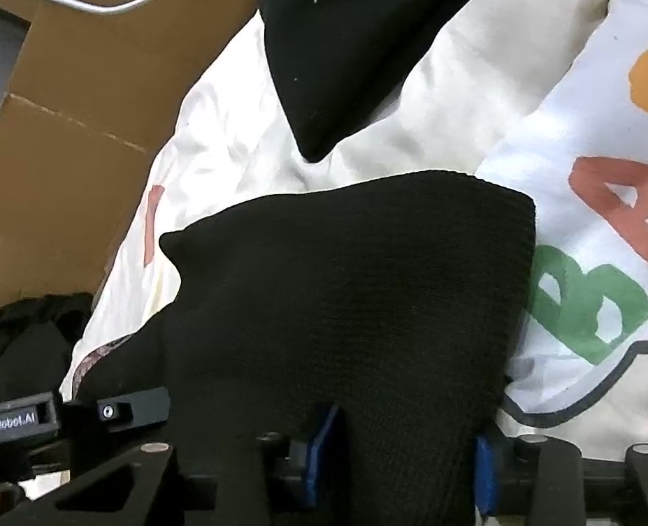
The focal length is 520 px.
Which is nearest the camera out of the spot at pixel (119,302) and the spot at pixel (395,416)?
The spot at pixel (395,416), it seems.
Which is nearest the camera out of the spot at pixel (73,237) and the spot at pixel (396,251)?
The spot at pixel (396,251), it seems.
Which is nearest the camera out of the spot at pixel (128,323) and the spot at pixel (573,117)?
The spot at pixel (573,117), it seems.
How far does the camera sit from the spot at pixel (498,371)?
It's 11.8 centimeters away.
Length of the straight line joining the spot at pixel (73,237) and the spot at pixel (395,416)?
Close to 61.1 centimeters.
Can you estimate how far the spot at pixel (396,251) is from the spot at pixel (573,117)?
About 6.4 centimeters, straight-line.
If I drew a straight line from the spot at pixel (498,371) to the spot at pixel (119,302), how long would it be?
Straight line: 42.8 centimeters.
